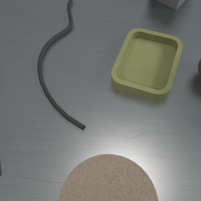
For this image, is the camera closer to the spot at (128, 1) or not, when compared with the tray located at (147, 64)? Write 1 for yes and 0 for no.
0

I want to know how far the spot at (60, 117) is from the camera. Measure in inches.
11.7 inches

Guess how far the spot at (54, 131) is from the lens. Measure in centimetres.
28.7 centimetres

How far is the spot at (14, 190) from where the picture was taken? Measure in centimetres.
25.5 centimetres

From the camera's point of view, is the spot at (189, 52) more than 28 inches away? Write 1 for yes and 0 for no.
0

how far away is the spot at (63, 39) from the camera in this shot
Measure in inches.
14.3 inches

